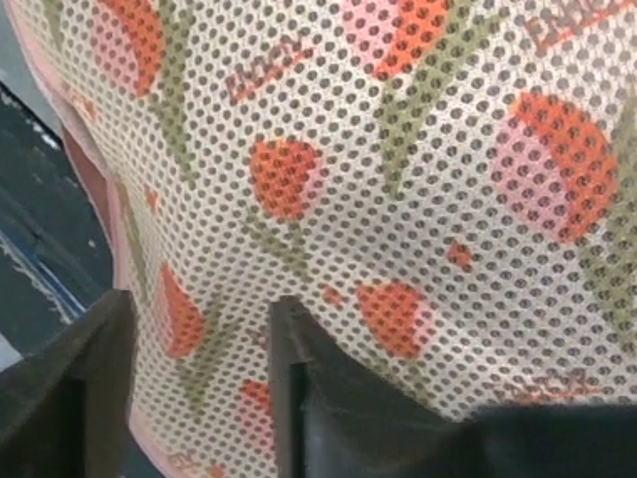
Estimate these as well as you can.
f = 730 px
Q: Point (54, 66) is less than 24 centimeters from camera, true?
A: yes
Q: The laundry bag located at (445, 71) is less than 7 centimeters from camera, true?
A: no
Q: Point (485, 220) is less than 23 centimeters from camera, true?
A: yes
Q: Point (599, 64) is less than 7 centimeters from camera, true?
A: no
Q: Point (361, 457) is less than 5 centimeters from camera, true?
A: no
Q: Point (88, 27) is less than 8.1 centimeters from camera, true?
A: no
